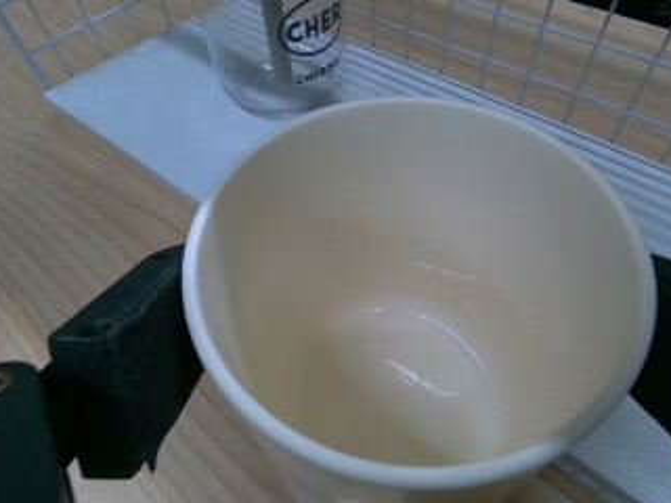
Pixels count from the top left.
> point (437, 229) or point (22, 74) nearer to camera
Answer in a sentence.
The nearer to the camera, of point (437, 229) and point (22, 74), is point (437, 229).
> I need to know which of the clamped cup near (416, 283) and point (282, 38) is farther from the camera. Answer in a sentence.
When the clamped cup near (416, 283) and point (282, 38) are compared by camera distance, the farther is point (282, 38).
> Camera distance of point (357, 28) in metres? Round it. Answer in a sentence.
The distance between the lens and point (357, 28) is 0.33 metres.
